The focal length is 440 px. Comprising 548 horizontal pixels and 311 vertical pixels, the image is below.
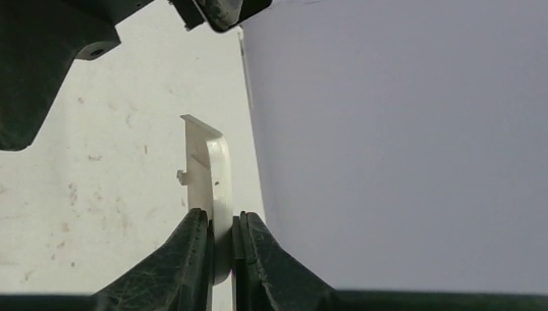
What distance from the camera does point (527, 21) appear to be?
2.520 feet

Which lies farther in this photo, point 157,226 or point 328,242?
point 328,242

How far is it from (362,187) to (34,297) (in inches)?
31.76

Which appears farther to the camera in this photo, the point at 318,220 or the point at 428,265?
the point at 318,220

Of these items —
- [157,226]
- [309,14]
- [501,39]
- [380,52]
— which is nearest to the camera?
[157,226]

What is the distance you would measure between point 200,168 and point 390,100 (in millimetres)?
738

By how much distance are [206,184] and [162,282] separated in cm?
5.6

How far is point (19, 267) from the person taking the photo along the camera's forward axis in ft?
1.062

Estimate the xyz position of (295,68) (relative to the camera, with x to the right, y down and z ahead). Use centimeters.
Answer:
(4.3, -17.9, 92.6)

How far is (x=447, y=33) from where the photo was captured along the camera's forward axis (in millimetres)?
817

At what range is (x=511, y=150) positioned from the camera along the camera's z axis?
28.95 inches

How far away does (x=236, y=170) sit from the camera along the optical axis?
2.536ft

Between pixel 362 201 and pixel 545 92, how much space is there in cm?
33.3

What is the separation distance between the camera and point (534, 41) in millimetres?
758

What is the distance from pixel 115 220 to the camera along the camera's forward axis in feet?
1.455

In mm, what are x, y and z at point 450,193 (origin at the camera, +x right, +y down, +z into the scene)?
(289, 62, 757)

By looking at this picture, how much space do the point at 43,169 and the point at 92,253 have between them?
91 mm

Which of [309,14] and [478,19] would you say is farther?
[309,14]

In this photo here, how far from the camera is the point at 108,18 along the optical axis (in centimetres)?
22.2

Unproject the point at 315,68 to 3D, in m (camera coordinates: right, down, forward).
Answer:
(0.081, -0.174, 0.907)

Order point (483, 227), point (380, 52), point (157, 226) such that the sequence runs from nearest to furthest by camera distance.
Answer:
point (157, 226)
point (483, 227)
point (380, 52)

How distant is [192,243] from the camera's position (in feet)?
0.350

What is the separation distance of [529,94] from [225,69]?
511 millimetres
